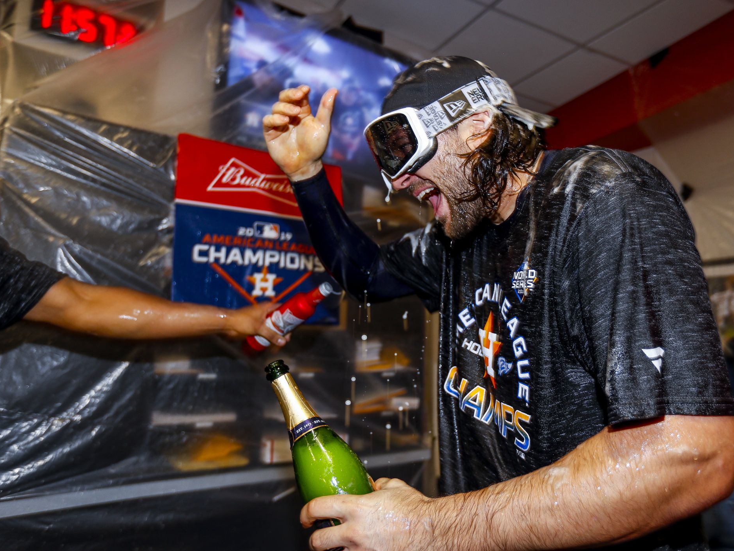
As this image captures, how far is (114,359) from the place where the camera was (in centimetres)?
167

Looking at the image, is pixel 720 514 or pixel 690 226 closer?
pixel 690 226

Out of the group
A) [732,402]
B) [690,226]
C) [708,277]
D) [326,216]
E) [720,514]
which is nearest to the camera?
[732,402]

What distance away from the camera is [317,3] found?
2.48 m

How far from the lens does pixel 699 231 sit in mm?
3031

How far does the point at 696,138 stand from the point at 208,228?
292cm

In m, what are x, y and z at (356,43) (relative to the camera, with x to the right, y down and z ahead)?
(-0.05, -1.13, 2.32)

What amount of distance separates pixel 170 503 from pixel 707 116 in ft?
11.1

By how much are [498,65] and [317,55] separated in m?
1.43

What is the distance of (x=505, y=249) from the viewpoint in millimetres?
955

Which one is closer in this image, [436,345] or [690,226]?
[690,226]

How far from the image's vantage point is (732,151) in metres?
2.75

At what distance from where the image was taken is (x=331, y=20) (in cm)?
209

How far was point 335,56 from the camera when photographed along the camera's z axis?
7.29 ft

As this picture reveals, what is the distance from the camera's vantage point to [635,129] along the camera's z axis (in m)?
3.14

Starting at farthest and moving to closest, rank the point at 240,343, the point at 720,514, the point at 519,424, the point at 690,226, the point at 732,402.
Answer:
the point at 720,514 → the point at 240,343 → the point at 519,424 → the point at 690,226 → the point at 732,402

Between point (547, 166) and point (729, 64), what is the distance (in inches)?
99.1

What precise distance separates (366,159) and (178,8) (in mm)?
1059

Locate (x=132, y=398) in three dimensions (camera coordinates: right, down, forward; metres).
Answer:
(-0.84, 0.44, 1.68)

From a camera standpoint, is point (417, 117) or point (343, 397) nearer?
point (417, 117)

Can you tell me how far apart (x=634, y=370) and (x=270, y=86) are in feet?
5.94

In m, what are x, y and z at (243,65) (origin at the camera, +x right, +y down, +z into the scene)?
(-0.51, -0.86, 1.95)

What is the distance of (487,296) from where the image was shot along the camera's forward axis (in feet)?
3.24
